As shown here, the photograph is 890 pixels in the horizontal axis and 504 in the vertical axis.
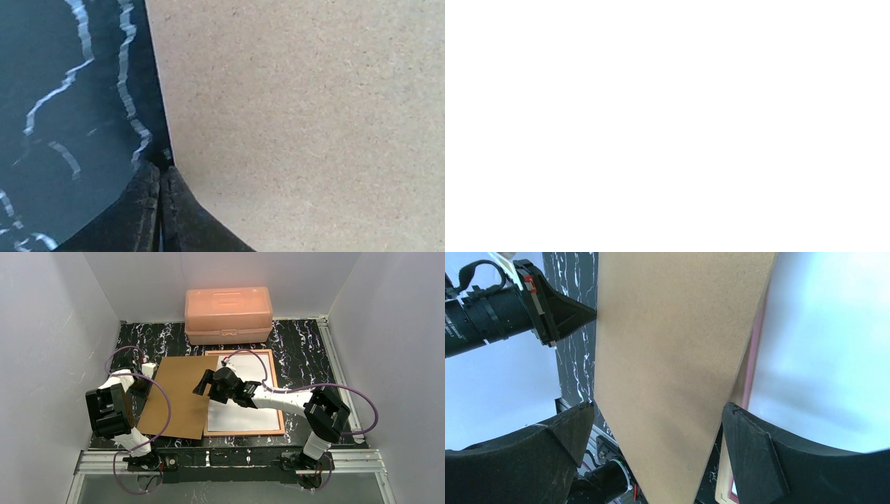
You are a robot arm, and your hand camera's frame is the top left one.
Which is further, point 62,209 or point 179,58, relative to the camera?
point 62,209

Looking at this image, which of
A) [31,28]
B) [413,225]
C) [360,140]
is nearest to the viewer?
[31,28]

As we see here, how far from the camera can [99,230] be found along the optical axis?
0.09 m

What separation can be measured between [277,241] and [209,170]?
0.04m

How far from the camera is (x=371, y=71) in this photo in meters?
0.13

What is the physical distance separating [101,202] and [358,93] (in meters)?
0.09

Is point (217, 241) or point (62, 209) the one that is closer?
point (217, 241)

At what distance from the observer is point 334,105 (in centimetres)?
13.7

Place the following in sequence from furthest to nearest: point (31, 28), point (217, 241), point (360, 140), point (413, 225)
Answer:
point (413, 225)
point (360, 140)
point (31, 28)
point (217, 241)

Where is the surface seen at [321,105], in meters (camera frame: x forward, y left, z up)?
(0.137, -0.028, 0.006)

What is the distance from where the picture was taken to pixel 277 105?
0.14 metres

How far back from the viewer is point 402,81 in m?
0.14

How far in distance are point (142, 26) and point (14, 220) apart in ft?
0.28

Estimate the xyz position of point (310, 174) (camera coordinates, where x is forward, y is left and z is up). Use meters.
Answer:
(0.151, -0.027, -0.015)

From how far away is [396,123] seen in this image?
143mm

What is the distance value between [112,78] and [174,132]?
0.03m

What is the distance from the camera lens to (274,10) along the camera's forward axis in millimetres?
119

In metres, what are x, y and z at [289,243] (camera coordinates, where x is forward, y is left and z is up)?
(0.169, -0.023, -0.042)

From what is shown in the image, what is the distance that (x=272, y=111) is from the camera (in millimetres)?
136

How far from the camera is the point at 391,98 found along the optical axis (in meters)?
0.14

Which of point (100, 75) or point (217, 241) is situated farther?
point (100, 75)
